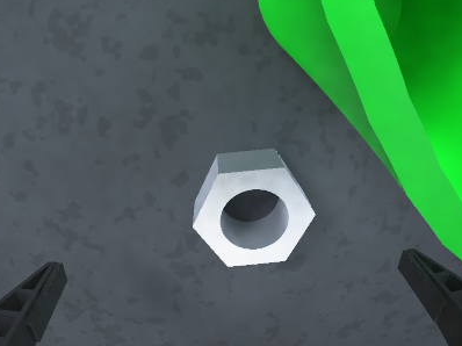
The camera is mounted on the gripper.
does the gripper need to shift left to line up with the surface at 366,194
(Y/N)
N
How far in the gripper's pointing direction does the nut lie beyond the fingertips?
0.017 m
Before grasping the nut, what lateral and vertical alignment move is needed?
right 0.010 m and up 0.003 m
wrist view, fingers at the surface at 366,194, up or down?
up
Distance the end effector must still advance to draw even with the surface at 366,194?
0.024 m
